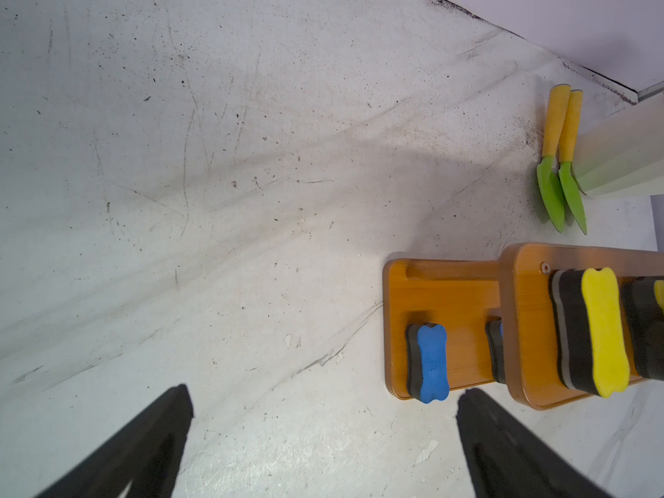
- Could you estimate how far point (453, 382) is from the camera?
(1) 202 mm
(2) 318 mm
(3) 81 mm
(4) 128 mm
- 2
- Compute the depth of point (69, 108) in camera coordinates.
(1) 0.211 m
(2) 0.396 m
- 1
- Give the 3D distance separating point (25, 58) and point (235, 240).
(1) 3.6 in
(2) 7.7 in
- 2
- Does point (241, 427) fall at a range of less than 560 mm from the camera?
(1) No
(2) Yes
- 2
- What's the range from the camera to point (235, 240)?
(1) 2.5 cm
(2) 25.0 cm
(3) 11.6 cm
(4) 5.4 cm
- 2
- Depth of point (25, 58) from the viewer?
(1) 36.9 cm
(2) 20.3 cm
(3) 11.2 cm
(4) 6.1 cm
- 2
